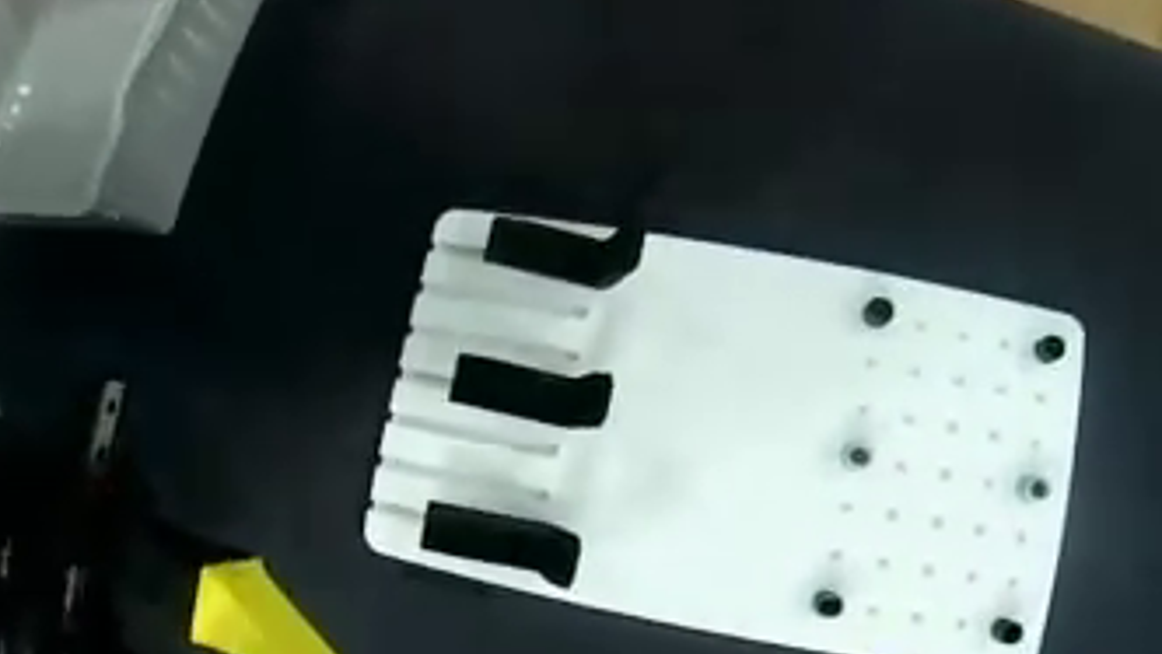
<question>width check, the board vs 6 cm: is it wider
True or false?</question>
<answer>true</answer>
